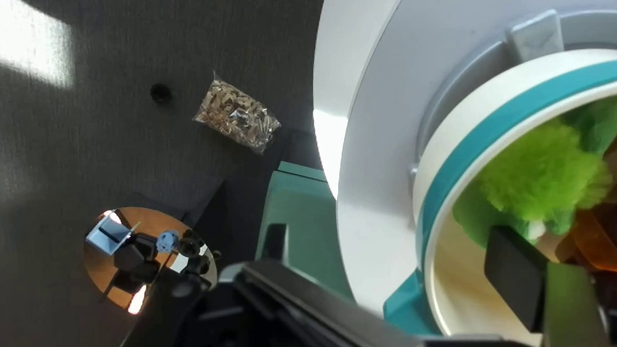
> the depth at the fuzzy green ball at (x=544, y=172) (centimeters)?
14.7 cm
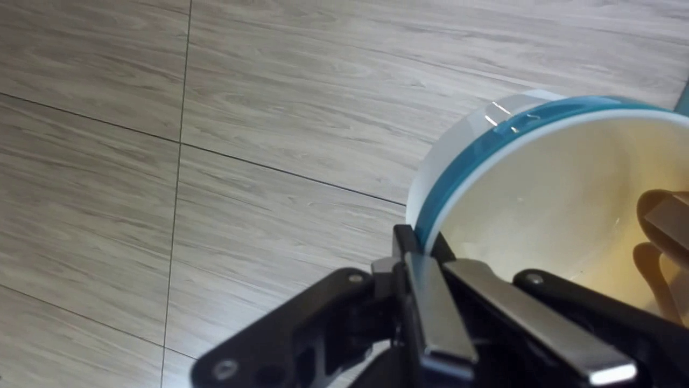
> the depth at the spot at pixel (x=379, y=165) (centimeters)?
142.5 cm
